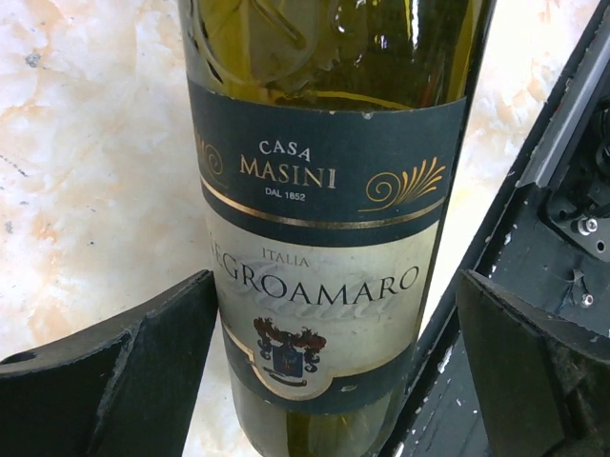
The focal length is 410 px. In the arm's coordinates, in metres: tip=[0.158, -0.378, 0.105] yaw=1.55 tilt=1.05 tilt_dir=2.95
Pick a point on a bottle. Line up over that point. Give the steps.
Bottle: at (331, 80)
Going straight down, the gripper lands at: (336, 281)
Gap right in the picture ~ -0.022 m
Gap up in the picture ~ 0.037 m
Picture right, in the arm's axes = (cos(yaw), sin(yaw)) = (cos(1.55), sin(1.55)) = (0.021, 1.000)
Picture up, in the arm's axes = (-sin(yaw), cos(yaw)) = (-1.000, 0.021)
Move = gap right * picture right + gap up * picture up = -0.022 * (0.021, 1.000) + 0.037 * (-1.000, 0.021) = (-0.037, -0.021) m
New position = tip + move = (0.158, -0.378) + (-0.037, -0.021) = (0.121, -0.399) m
Distance to move = sqrt((-0.037)**2 + (-0.021)**2) = 0.043 m
Lined up already (within 0.02 m)? 0.043 >= 0.02, so no
